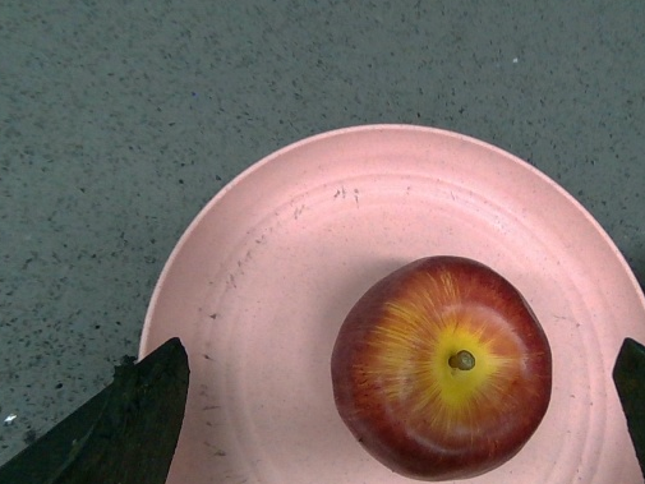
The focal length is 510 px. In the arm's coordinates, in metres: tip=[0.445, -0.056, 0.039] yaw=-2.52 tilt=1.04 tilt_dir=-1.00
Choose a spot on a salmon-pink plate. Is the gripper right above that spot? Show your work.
Salmon-pink plate: at (273, 483)
Going straight down, the gripper lands at: (333, 457)
Offset right in the image ~ -0.024 m
Offset up in the image ~ -0.011 m
Image right, in the arm's axes = (cos(yaw), sin(yaw)) = (cos(-2.52), sin(-2.52)) = (-0.813, -0.582)
Image up, in the arm's axes = (-sin(yaw), cos(yaw)) = (0.582, -0.813)
Move = offset right * image right + offset up * image up = -0.024 * (-0.813, -0.582) + (-0.011) * (0.582, -0.813) = (0.013, 0.023) m
Goal = tip + move = (0.445, -0.056) + (0.013, 0.023) = (0.458, -0.033) m
Length of the move = sqrt(0.013**2 + 0.023**2) = 0.026 m
Lined up (within 0.02 m)? 0.026 >= 0.02, so no
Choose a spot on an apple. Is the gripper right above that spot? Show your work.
Apple: at (443, 374)
Going straight down, the gripper lands at: (333, 457)
Offset right in the image ~ 0.029 m
Offset up in the image ~ 0.017 m
Image right, in the arm's axes = (cos(yaw), sin(yaw)) = (cos(-2.52), sin(-2.52)) = (-0.813, -0.582)
Image up, in the arm's axes = (-sin(yaw), cos(yaw)) = (0.582, -0.813)
Move = offset right * image right + offset up * image up = 0.029 * (-0.813, -0.582) + 0.017 * (0.582, -0.813) = (-0.014, -0.031) m
Goal = tip + move = (0.445, -0.056) + (-0.014, -0.031) = (0.431, -0.087) m
Length of the move = sqrt((-0.014)**2 + (-0.031)**2) = 0.034 m
Lined up (within 0.02 m)? 0.034 >= 0.02, so no
